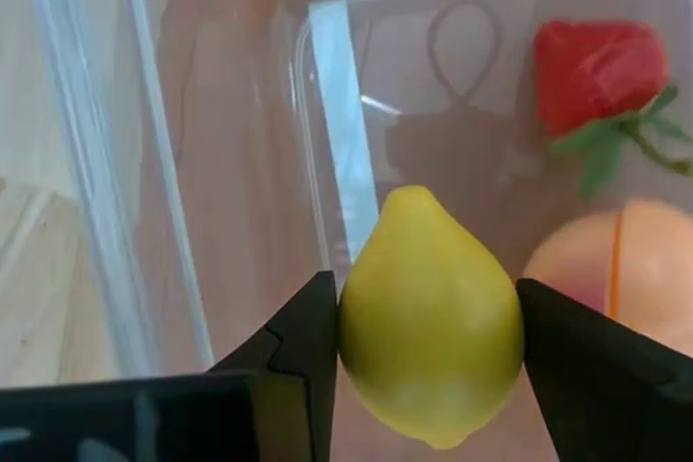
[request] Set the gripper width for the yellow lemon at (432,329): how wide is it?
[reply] About 4.3 cm.
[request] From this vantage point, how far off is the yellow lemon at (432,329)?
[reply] About 8.4 cm.
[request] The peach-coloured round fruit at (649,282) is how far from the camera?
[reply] About 10.1 cm.
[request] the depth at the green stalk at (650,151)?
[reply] About 13.1 cm.
